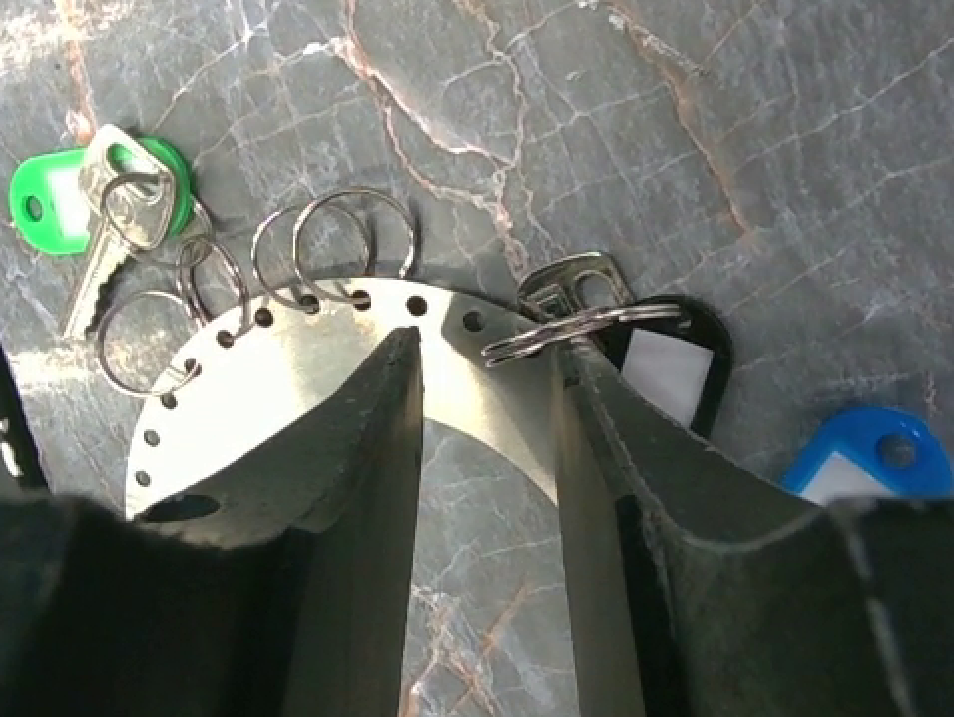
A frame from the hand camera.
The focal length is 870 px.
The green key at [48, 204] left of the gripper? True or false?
true
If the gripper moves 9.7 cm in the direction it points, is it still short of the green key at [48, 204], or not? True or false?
false
